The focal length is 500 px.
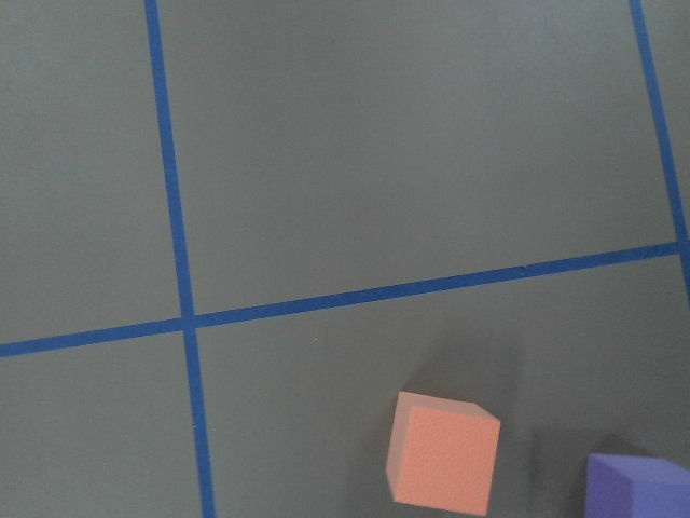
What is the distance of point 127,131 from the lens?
0.40 m

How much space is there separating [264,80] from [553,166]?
0.805ft

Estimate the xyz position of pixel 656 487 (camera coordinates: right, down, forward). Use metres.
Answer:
(0.206, 0.149, 0.329)

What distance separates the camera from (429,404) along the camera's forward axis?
0.34 metres

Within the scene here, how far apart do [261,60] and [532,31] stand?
0.23 metres

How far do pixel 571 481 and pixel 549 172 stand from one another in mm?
245

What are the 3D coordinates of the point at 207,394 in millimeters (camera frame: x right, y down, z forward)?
(-106, 103, 386)

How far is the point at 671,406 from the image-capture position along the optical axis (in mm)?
395

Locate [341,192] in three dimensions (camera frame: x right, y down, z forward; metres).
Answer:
(-0.003, -0.055, 0.401)

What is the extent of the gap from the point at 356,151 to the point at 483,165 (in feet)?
0.34

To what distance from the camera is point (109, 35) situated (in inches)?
15.96

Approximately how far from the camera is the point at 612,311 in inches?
15.74

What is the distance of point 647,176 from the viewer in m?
0.41

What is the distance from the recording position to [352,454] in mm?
386

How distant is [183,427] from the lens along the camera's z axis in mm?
383

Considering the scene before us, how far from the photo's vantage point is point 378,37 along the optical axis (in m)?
0.41

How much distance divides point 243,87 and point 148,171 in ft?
0.33

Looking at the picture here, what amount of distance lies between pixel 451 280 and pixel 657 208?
18.0 cm
